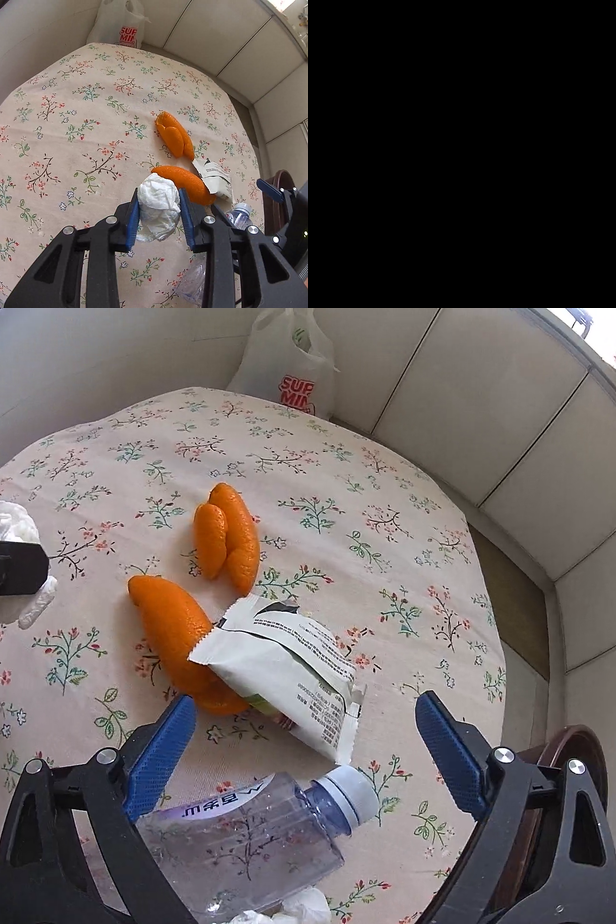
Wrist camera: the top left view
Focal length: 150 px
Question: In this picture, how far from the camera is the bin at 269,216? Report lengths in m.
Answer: Its depth is about 0.283 m.

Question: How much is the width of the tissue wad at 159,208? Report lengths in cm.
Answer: 2.8 cm wide.

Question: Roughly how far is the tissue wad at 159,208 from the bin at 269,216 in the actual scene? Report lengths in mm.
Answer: I get 365 mm.

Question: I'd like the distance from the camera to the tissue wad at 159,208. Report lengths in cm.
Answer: Roughly 9.4 cm.

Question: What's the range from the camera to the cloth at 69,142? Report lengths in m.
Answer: The cloth at 69,142 sits about 0.174 m away.

